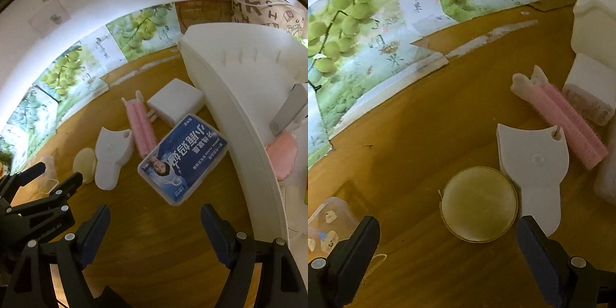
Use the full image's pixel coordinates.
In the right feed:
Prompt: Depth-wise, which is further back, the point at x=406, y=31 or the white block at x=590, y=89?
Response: the point at x=406, y=31

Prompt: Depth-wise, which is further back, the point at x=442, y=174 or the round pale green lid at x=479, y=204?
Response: the point at x=442, y=174

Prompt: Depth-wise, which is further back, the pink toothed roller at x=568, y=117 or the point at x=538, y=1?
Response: the point at x=538, y=1

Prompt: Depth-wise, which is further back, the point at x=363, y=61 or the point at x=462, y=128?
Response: the point at x=363, y=61

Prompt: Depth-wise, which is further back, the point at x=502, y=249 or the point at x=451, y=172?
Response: the point at x=451, y=172

